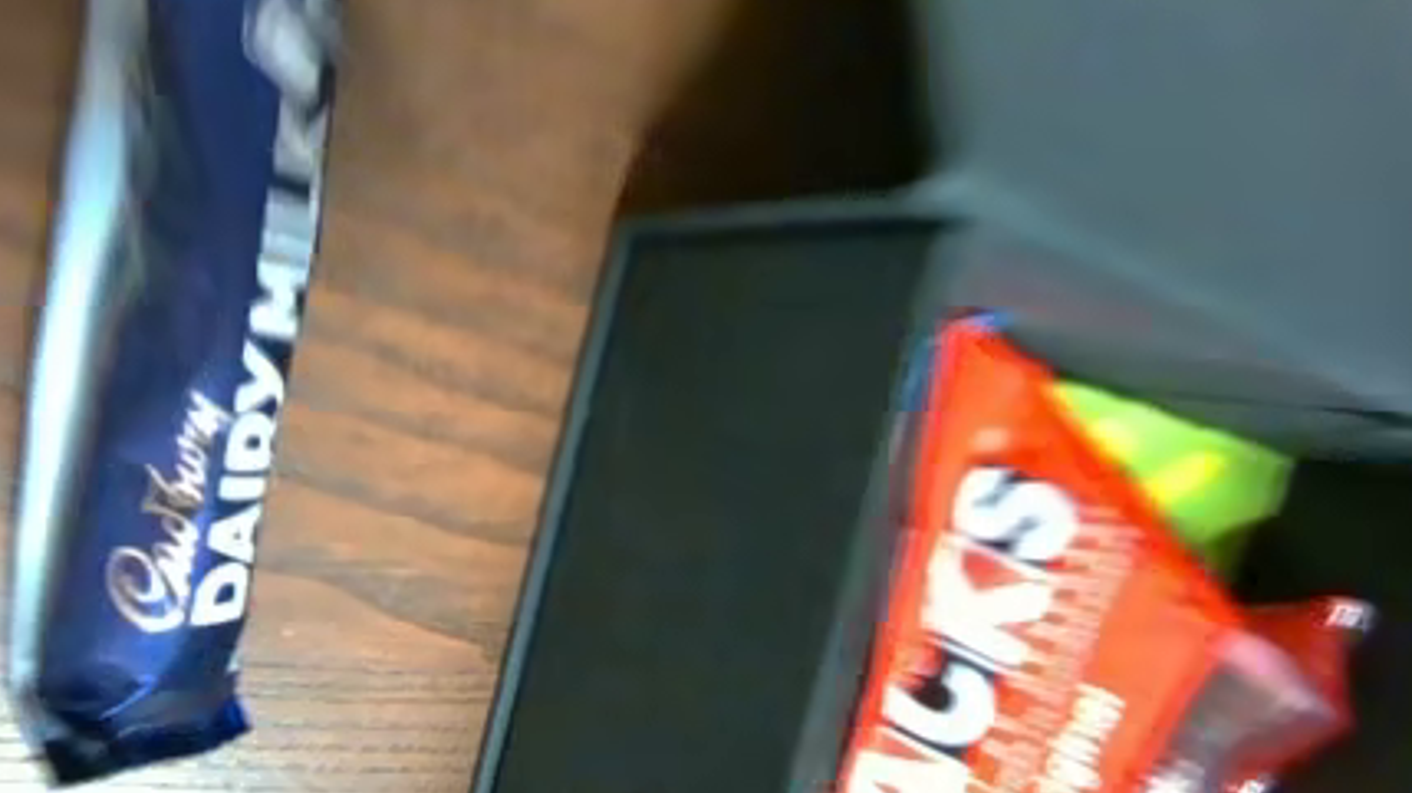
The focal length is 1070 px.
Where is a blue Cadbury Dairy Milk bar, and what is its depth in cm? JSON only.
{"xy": [179, 380], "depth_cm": 14.3}
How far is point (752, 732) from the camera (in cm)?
14.8
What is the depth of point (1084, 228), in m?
0.140
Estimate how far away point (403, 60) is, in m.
0.175
